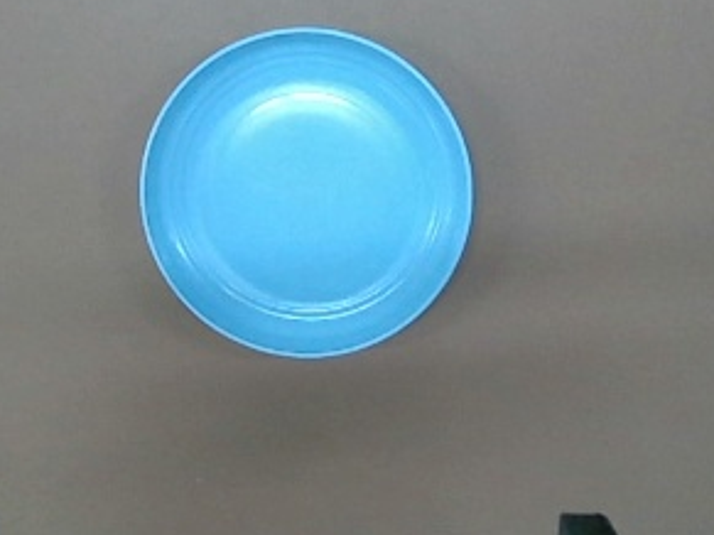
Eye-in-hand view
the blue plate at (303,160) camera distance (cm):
57.4
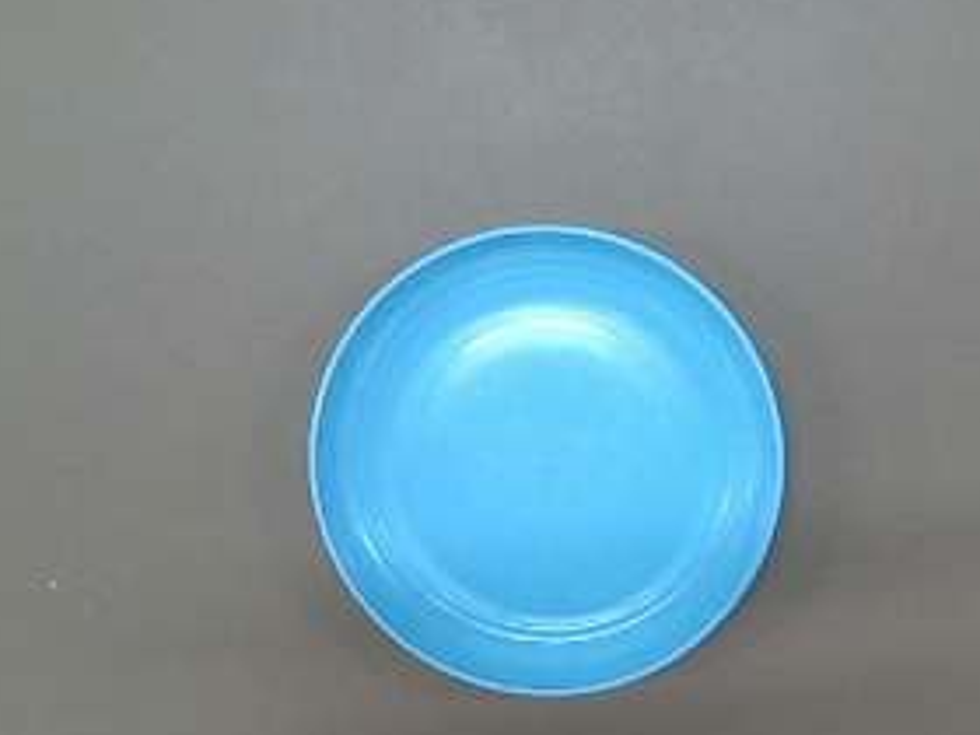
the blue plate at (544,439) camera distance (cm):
57.5
